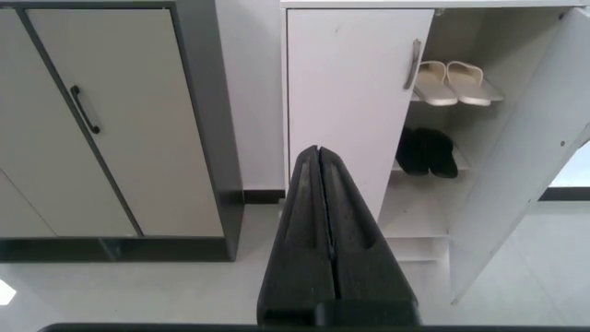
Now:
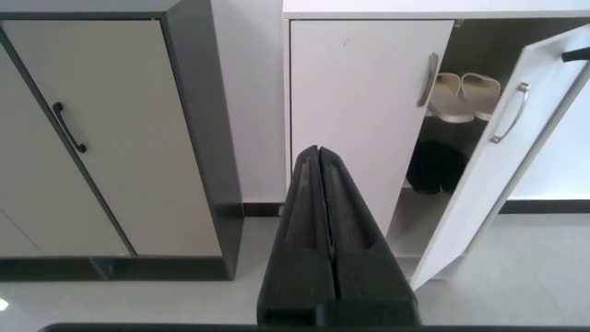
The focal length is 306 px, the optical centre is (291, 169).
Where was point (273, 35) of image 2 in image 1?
[272, 27]
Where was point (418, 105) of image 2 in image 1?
[404, 88]
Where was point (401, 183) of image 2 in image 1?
[390, 166]
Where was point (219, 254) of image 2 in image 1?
[222, 235]
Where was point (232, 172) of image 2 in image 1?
[234, 159]
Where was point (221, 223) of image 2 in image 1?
[224, 208]
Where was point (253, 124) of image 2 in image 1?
[253, 113]
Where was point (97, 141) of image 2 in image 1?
[110, 124]
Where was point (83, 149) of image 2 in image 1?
[96, 131]
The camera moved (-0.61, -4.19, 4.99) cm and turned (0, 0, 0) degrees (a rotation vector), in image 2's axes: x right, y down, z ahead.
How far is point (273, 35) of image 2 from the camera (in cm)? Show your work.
Match in image 1: (272, 27)
Lens distortion: small
Corrected for the turn = (272, 27) rotated by (0, 0, 0) degrees = (272, 27)
Disparity in y = 27 - 35 = -8 px, too small to triangulate
Depth by eye ≈ 71.8 cm
